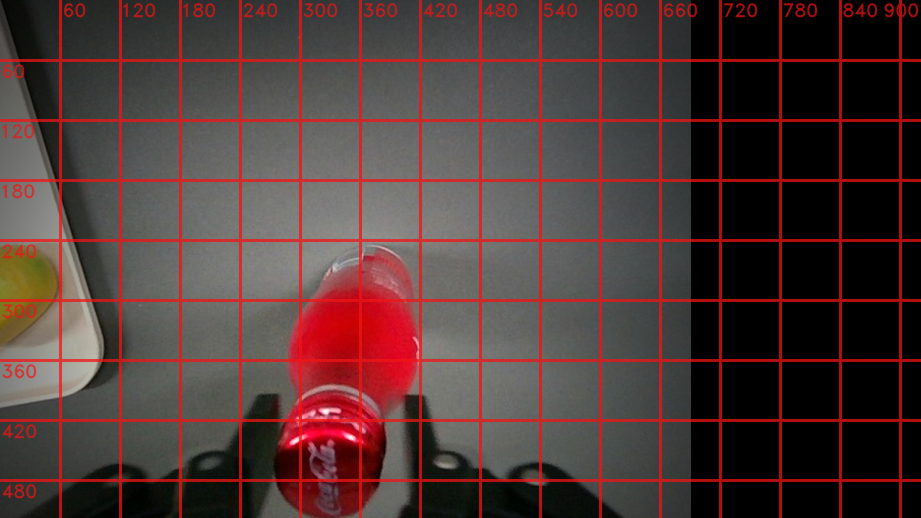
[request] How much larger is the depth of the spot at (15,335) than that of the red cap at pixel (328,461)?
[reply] Close to 193 mm.
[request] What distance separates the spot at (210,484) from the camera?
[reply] It's about 102 mm away.
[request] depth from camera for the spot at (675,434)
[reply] The camera is 295 mm from the spot at (675,434).
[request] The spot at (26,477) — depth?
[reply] Roughly 330 mm from the viewpoint.
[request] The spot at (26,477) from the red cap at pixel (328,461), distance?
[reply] Straight line: 310 mm.
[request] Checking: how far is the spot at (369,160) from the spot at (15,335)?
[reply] Somewhere around 241 mm.
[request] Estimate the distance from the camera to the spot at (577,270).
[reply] 281 mm, roughly.
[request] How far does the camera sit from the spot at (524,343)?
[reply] It's roughly 291 mm from the lens.
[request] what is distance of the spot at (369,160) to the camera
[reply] Its depth is about 277 mm.
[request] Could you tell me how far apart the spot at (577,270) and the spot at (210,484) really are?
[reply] It's about 245 mm.
